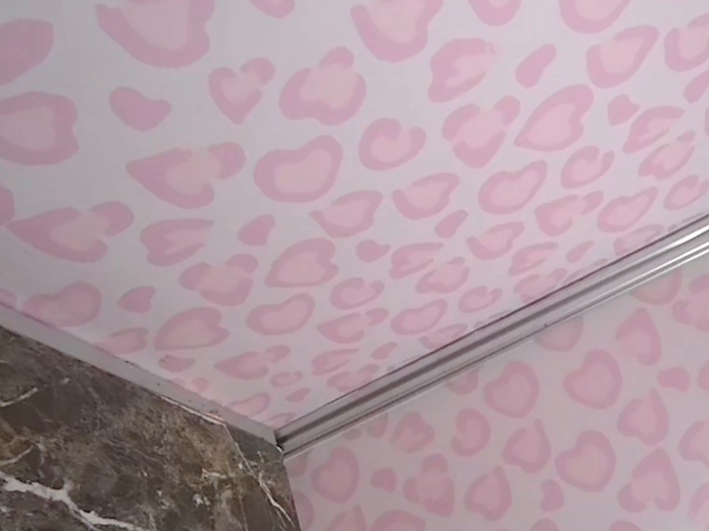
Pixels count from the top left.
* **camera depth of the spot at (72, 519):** 51 cm.
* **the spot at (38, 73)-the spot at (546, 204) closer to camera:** The spot at (38, 73).
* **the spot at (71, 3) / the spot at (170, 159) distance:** 12 cm.
